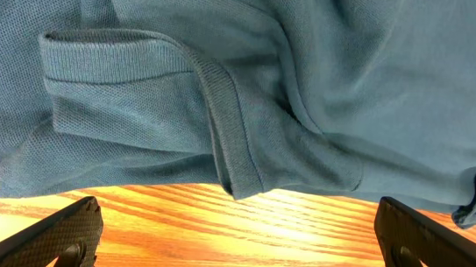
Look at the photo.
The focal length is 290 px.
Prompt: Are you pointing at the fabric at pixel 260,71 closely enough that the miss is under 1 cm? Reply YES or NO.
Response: NO.

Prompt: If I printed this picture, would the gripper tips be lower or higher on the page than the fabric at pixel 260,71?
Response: Lower.

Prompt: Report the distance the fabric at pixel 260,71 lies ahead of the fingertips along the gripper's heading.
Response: About 3.9 in.

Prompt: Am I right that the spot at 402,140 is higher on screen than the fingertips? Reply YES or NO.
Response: YES.

